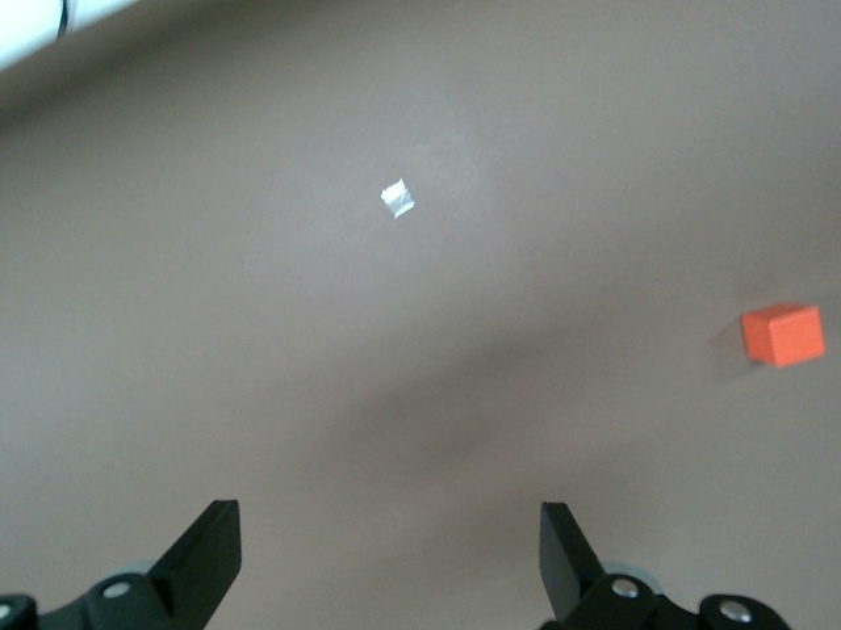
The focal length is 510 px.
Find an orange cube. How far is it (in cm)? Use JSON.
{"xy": [781, 335], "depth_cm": 50.2}
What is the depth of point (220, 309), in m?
0.541
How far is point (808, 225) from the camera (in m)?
0.534
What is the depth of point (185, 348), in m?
0.547
